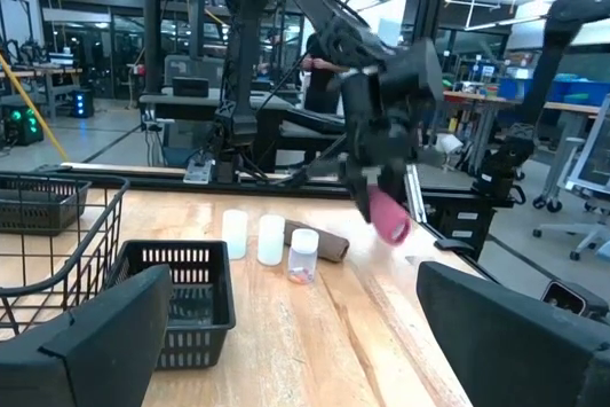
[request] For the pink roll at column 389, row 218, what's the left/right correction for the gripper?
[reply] 0.162 metres to the right.
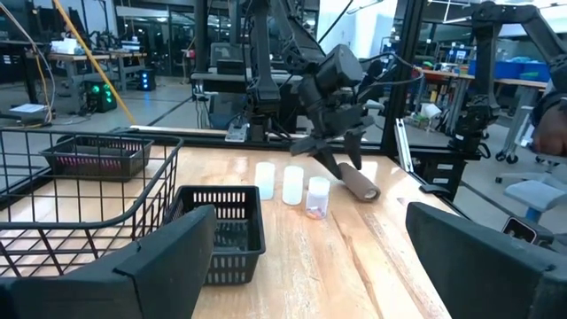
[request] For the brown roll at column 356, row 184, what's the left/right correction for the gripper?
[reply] 0.120 metres to the right.
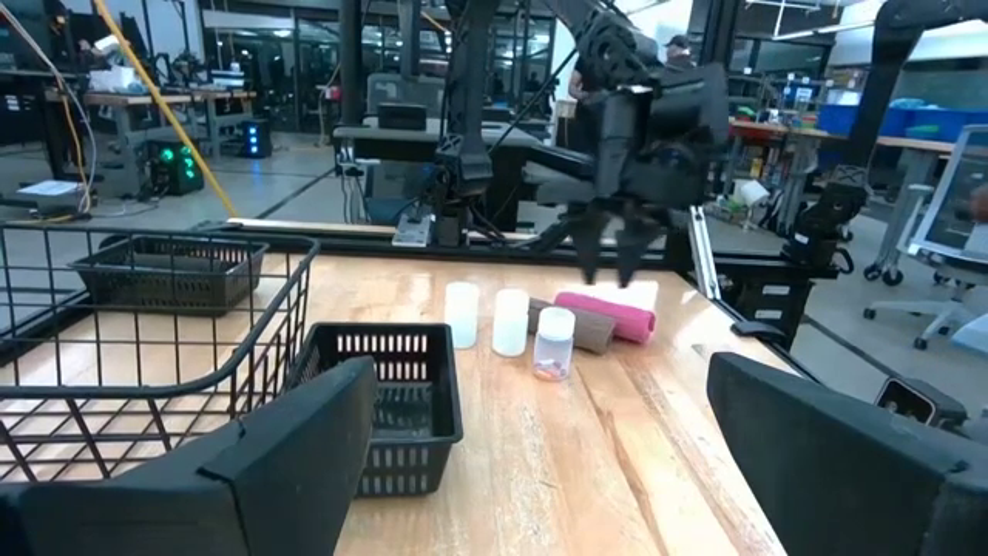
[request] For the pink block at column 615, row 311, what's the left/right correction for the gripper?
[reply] 0.114 metres to the right.
